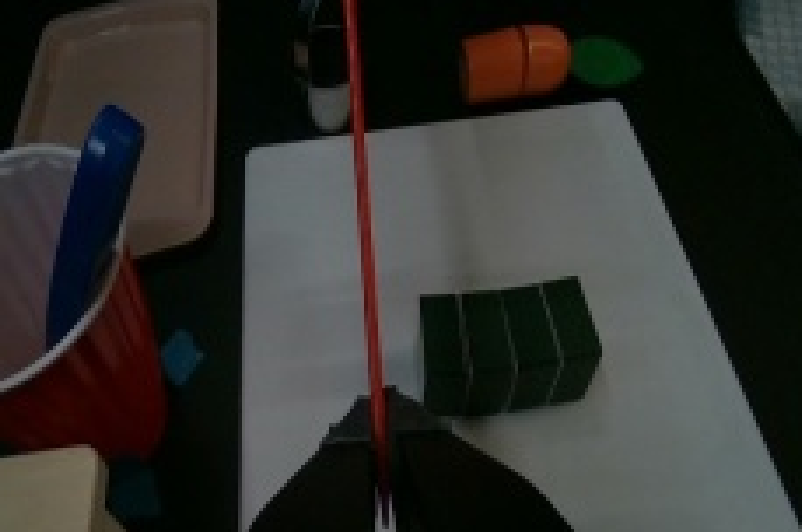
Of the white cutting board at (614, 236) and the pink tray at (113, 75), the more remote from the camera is the pink tray.
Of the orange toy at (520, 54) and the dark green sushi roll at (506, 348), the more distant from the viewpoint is the orange toy.
